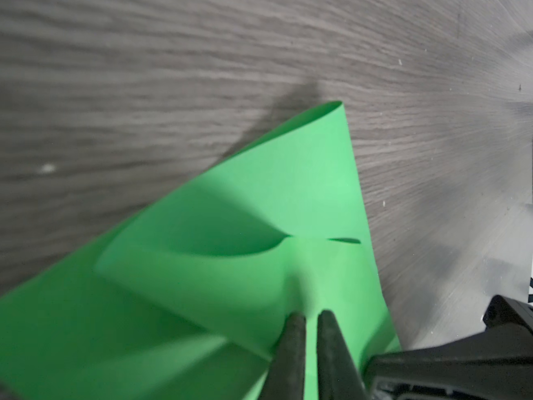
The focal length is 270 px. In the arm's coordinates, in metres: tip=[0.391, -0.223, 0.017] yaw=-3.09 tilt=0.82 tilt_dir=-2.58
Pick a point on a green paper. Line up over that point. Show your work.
Green paper: at (137, 336)
Going straight down, the gripper lands at: (295, 323)
Gap right in the picture: about -0.048 m
Gap up in the picture: about 0.020 m (as if seen from straight overhead; perspective puts the point's pixel below the landing spot)
Picture right, in the arm's axes = (cos(yaw), sin(yaw)) = (cos(-3.09), sin(-3.09)) = (-0.999, -0.052)
Picture up, in the arm's axes = (-sin(yaw), cos(yaw)) = (0.052, -0.999)
Move = gap right * picture right + gap up * picture up = -0.048 * (-0.999, -0.052) + 0.020 * (0.052, -0.999) = (0.049, -0.017) m
New position = tip + move = (0.391, -0.223) + (0.049, -0.017) = (0.440, -0.240) m
Distance to move = sqrt(0.049^2 + (-0.017)^2) = 0.052 m
Lined up to begin with (within 0.02 m)? 0.052 >= 0.02, so no
